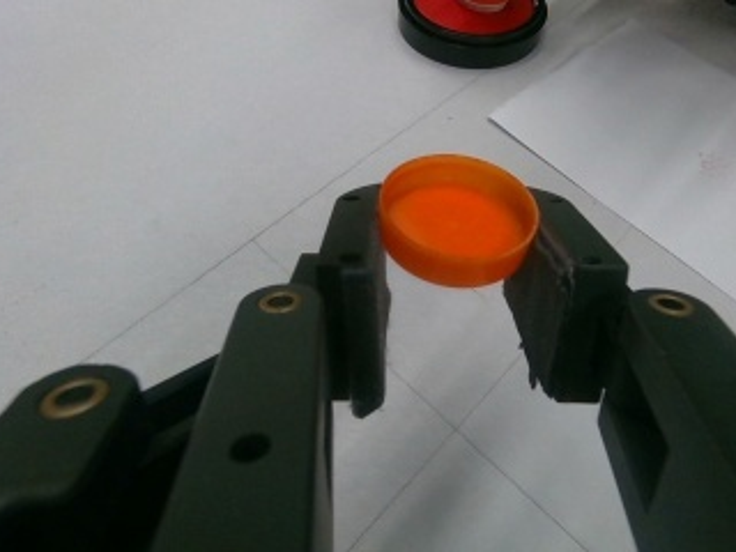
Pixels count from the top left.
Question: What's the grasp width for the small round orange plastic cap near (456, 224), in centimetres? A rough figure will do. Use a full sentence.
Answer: The small round orange plastic cap near (456, 224) has a width of 3cm.

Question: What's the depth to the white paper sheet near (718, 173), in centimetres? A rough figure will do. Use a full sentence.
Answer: Along the camera's viewing axis, the white paper sheet near (718, 173) is 20cm out.

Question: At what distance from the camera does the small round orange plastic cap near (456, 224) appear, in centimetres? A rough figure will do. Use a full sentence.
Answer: From where the picture was taken, the small round orange plastic cap near (456, 224) is about 10cm away.

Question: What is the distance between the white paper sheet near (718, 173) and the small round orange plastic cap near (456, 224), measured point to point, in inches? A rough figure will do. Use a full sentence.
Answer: Measured in 3D, the distance from the white paper sheet near (718, 173) to the small round orange plastic cap near (456, 224) is 6in.

